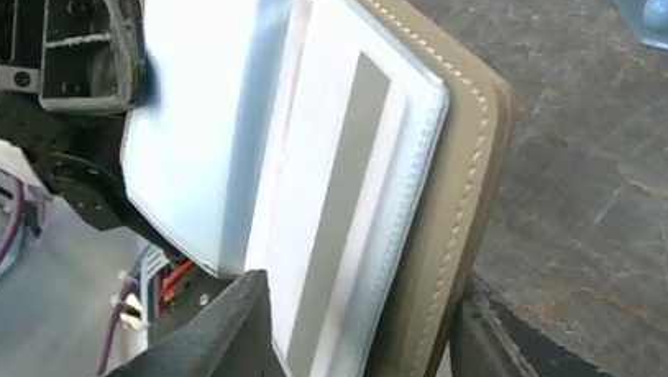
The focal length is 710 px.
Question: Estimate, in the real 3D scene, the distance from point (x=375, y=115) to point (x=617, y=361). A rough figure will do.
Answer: From point (x=375, y=115) to point (x=617, y=361) it is 20 cm.

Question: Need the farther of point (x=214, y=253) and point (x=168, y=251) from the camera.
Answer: Out of point (x=214, y=253) and point (x=168, y=251), the one further from the camera is point (x=168, y=251).

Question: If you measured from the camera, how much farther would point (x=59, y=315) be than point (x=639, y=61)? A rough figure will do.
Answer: The camera's distance to point (x=59, y=315) is greater than its distance to point (x=639, y=61) by 29 cm.

